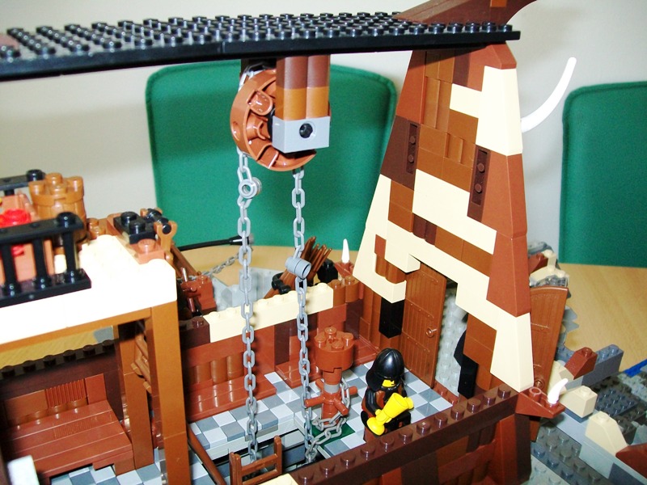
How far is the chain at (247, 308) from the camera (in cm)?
24.4
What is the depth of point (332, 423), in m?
0.274
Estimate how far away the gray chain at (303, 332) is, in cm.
25.9
